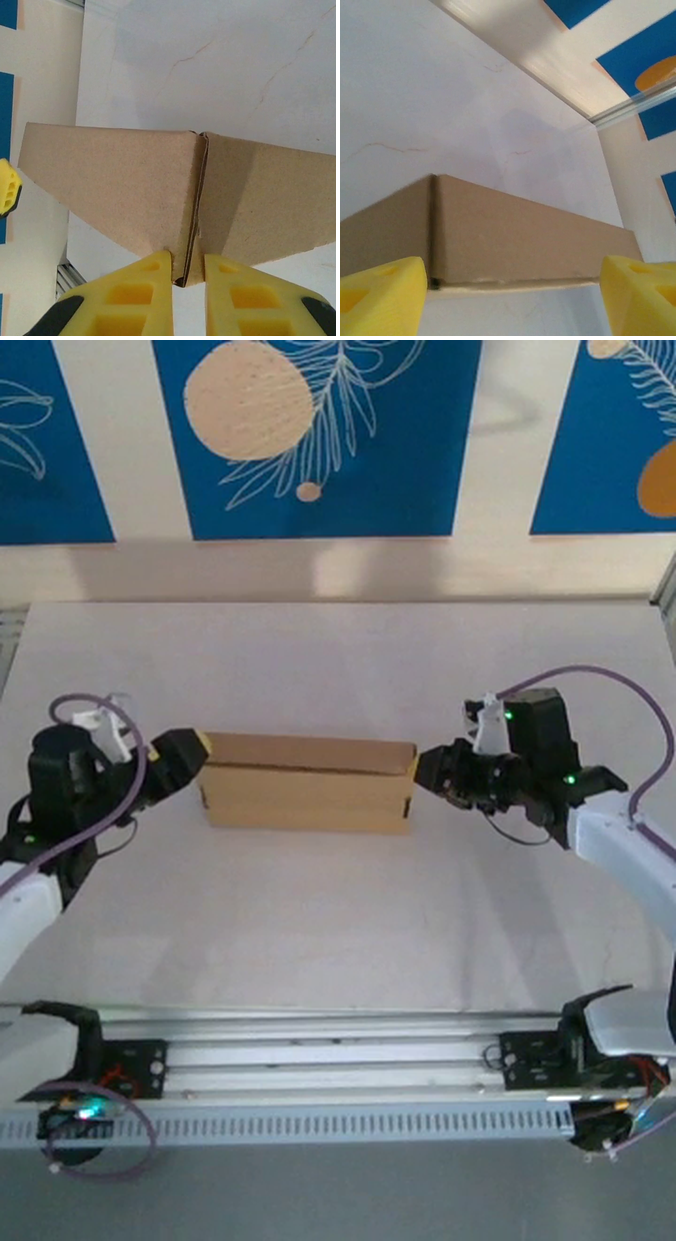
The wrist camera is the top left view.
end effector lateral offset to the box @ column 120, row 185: left: 3.2 cm
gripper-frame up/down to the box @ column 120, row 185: up: 1.1 cm
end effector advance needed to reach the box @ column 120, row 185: 3.5 cm
